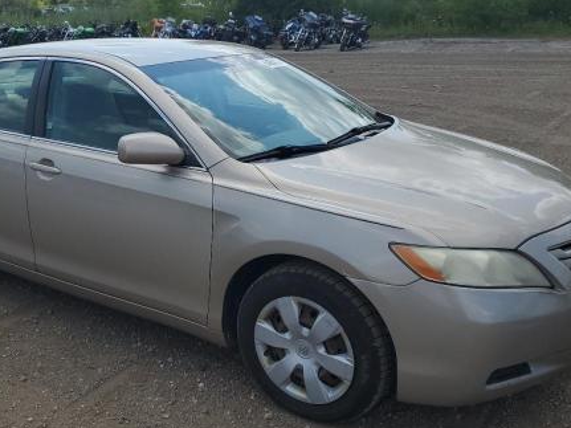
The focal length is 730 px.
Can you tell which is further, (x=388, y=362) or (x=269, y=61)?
(x=269, y=61)

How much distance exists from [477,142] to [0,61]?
2821 millimetres

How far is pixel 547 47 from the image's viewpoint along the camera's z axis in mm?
22078

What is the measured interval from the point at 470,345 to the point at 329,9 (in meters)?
34.3

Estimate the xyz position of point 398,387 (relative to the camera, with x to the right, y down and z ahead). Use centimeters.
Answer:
(45, 70, 298)

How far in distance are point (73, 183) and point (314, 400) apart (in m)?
1.64

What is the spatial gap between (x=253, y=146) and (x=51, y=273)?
1.41 meters

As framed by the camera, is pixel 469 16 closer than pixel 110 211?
No

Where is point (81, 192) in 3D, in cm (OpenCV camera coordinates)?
(-104, -11, 369)

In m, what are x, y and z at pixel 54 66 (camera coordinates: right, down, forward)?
(-1.27, -0.81, 3.99)

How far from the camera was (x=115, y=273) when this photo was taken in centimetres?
367

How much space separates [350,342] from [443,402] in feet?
1.40

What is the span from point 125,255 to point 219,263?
0.59 m

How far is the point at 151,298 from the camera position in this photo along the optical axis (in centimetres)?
356

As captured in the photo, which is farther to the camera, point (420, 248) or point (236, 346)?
point (236, 346)

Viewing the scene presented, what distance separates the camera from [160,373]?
144 inches

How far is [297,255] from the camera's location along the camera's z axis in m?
3.04

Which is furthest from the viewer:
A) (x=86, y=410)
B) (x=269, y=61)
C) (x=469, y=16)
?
(x=469, y=16)

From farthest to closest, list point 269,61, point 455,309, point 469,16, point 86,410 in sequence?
point 469,16 → point 269,61 → point 86,410 → point 455,309

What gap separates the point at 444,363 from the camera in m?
2.85

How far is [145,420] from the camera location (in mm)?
3274

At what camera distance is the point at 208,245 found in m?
3.30

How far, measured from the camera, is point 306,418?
3232 millimetres
